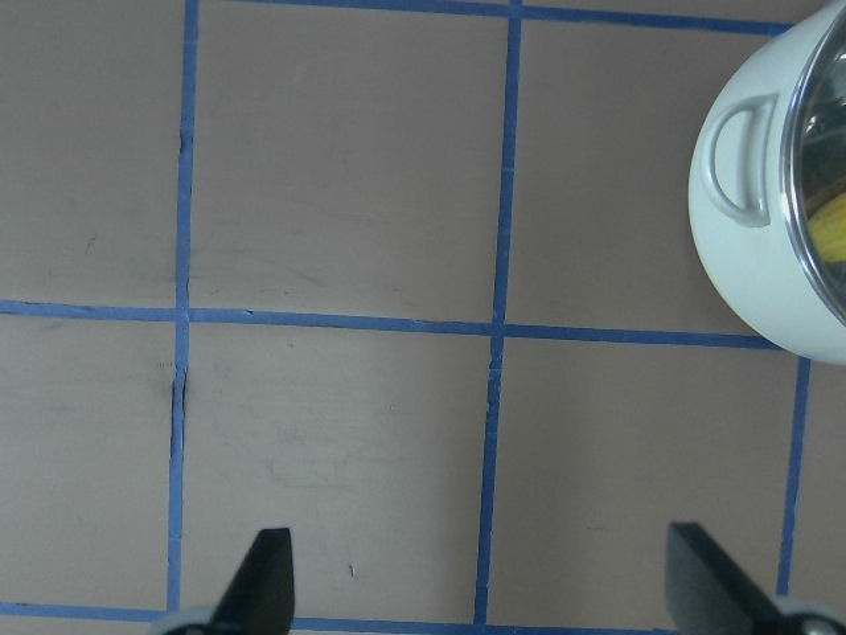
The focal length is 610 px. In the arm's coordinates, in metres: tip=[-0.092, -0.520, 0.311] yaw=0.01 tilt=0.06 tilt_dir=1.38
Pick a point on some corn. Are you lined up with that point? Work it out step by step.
Corn: pixel (826, 225)
Spot straight below the gripper: (438, 376)
Offset right in the picture: about 0.264 m
Offset up in the picture: about 0.107 m
Picture right, in the arm's axes = (cos(yaw), sin(yaw)) = (cos(0.01), sin(0.01)) = (1.000, 0.010)
Picture up, in the arm's axes = (-sin(yaw), cos(yaw)) = (-0.010, 1.000)
Move = offset right * picture right + offset up * picture up = 0.264 * (1.000, 0.010) + 0.107 * (-0.010, 1.000) = (0.263, 0.110) m
Target = tip + move = (-0.092, -0.520) + (0.263, 0.110) = (0.171, -0.410) m
Distance to move = sqrt(0.263^2 + 0.110^2) = 0.285 m
Lined up (within 0.02 m)? 0.285 >= 0.02, so no
